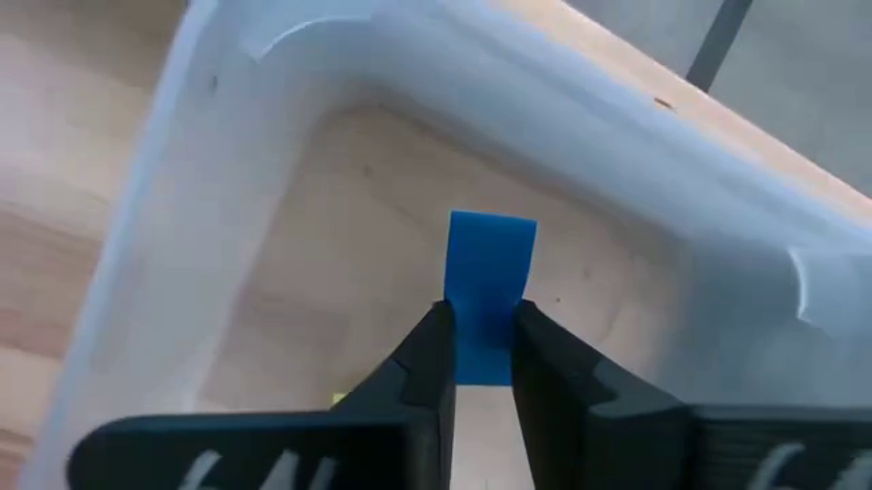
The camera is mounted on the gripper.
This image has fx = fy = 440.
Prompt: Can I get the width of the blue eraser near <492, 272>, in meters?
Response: ~0.017 m

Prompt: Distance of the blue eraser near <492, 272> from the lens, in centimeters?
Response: ~9.8 cm

